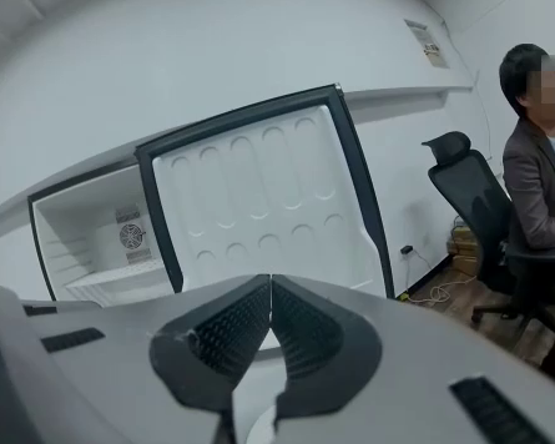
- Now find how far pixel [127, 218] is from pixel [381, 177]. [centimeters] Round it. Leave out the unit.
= 130
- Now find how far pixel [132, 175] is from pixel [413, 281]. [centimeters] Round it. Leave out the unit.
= 169
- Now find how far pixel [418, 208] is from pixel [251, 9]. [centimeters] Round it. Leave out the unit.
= 172
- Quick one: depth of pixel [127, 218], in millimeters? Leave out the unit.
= 522
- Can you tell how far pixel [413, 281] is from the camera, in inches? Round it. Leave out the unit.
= 49
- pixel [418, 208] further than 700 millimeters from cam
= Yes.
